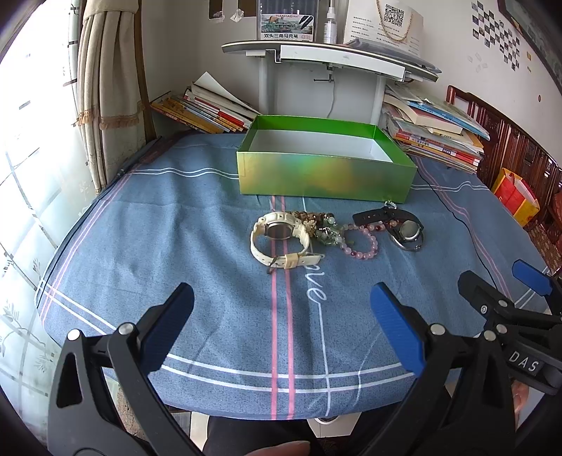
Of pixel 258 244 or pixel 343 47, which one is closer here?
pixel 258 244

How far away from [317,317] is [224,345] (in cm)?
9.0

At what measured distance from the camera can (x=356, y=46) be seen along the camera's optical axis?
32.2cm

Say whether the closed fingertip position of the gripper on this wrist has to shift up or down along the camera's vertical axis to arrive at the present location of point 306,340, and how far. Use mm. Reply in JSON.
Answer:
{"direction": "down", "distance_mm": 70}

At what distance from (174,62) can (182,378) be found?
0.766 meters

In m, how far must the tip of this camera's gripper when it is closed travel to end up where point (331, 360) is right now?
0.099

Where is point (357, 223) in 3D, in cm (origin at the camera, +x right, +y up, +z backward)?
(8.5, -0.1, -22.9)

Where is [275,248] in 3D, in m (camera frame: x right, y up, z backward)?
(-0.007, -0.030, -0.253)

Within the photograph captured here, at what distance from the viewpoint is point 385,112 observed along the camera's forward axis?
20.51 inches

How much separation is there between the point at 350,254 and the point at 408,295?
8.7cm

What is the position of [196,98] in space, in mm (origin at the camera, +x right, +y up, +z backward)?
(-212, 312, -448)

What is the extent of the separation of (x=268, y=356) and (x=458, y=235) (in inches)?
13.18

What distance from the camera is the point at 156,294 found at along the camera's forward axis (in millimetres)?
196

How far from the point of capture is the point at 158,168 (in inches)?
15.54

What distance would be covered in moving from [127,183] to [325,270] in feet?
1.332

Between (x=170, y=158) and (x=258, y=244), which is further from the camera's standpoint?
(x=170, y=158)

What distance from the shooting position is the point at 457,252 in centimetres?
24.3

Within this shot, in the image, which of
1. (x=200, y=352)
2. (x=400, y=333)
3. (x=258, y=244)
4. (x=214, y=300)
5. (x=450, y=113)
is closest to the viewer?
(x=400, y=333)

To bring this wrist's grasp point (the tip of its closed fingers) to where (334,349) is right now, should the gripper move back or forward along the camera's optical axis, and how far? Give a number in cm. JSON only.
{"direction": "forward", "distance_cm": 3.3}

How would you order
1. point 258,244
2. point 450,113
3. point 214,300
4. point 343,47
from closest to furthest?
point 214,300 < point 258,244 < point 343,47 < point 450,113

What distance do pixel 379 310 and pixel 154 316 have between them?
103mm

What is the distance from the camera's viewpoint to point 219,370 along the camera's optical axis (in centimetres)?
14.7

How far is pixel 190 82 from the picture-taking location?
540 millimetres

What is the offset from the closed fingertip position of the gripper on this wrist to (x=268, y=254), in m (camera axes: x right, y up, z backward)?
(-0.013, -0.002, -0.115)

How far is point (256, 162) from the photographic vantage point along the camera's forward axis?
0.948 feet

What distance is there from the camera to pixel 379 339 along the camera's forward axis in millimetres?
167

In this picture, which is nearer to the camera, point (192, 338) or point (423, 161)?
point (192, 338)
